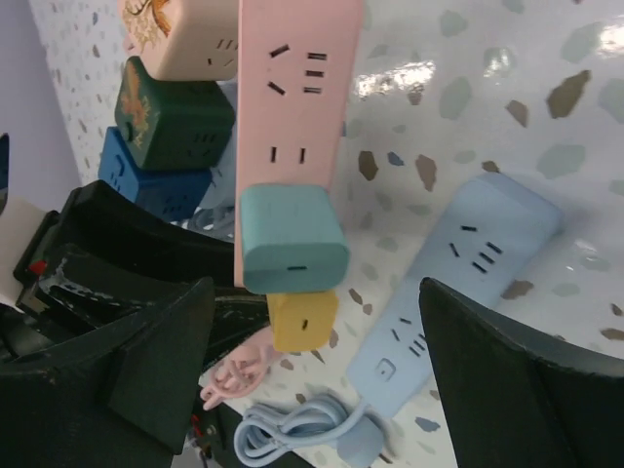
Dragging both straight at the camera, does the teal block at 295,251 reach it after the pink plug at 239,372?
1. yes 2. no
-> 2. no
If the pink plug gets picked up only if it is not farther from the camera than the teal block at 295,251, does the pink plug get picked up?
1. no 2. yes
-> 1. no
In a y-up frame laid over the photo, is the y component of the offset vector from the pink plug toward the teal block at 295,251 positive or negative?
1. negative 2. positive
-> 2. positive
